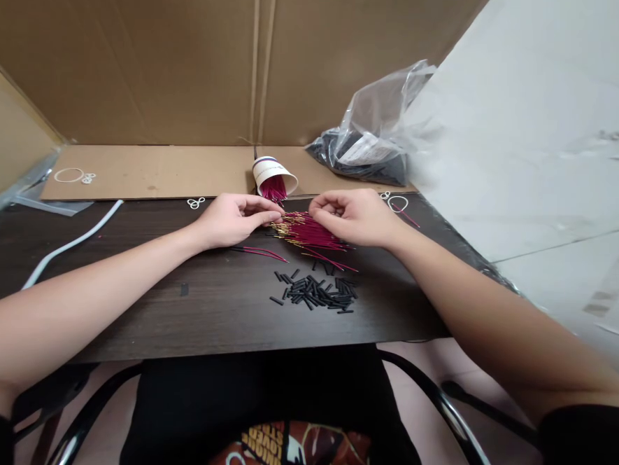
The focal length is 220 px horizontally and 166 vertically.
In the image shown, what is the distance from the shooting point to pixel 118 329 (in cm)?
22.5

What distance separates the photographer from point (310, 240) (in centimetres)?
36.8

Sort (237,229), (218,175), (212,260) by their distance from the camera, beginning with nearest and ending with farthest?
(237,229) → (212,260) → (218,175)

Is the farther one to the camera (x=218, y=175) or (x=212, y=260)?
(x=218, y=175)

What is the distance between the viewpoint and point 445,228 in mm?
477

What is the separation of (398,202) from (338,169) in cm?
14.8

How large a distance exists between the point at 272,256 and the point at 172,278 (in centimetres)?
14.5

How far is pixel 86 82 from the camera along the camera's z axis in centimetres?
28.8

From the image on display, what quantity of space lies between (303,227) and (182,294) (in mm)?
223

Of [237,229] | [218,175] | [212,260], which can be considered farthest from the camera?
[218,175]

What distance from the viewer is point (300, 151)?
51.2 centimetres

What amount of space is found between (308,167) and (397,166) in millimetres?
172

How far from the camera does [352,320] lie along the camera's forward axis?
0.995 ft

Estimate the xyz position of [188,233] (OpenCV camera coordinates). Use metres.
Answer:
(-0.150, 0.002, 0.254)

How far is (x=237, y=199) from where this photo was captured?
0.293 meters

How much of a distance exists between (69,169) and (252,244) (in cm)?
38.5

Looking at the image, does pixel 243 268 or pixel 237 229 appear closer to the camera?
pixel 237 229

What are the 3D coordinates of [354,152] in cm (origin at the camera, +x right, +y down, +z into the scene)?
(7.6, -18.6, 41.0)

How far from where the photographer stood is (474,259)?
43.9 centimetres

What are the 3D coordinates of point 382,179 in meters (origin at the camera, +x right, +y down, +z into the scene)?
(0.143, -0.143, 0.487)

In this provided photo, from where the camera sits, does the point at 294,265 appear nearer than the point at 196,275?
No

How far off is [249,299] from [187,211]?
22.1 cm

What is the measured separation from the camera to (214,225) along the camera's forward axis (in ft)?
0.876
